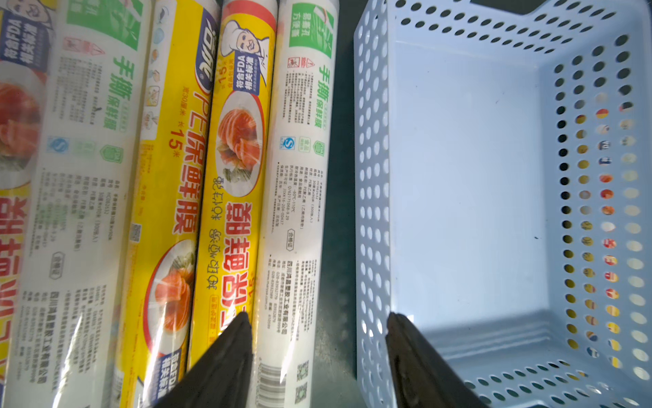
Depth of the basket wall at (x=374, y=176) from the viewer?
(1) 15.8 cm
(2) 30.7 cm
(3) 59.8 cm
(1) 15.8 cm
Distance between the surface at (x=562, y=310) and the basket wall at (x=374, y=176) please
(1) 27.0 cm
(2) 16.1 cm
(1) 27.0 cm
The surface at (x=319, y=55) or the surface at (x=102, y=137): which one is nearer the camera?
(1) the surface at (x=319, y=55)
(2) the surface at (x=102, y=137)
(2) the surface at (x=102, y=137)
What's the extra depth of the surface at (x=482, y=376) beyond the surface at (x=321, y=179)?
(1) 12.3 cm
(2) 6.2 cm
(3) 3.2 cm
(4) 1.6 cm
(2) 6.2 cm
